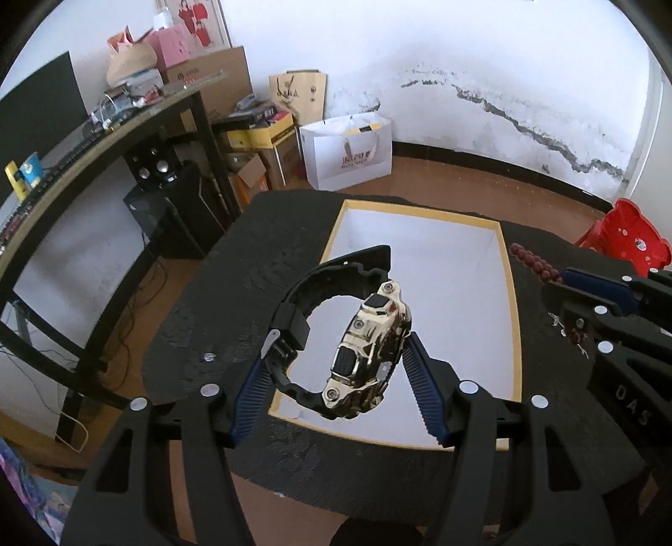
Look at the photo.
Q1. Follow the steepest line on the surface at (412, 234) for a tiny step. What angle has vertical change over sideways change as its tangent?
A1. Approximately 89°.

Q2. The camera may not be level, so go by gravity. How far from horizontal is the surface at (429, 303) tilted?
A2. Approximately 1°.

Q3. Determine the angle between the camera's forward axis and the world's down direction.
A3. Approximately 38°.

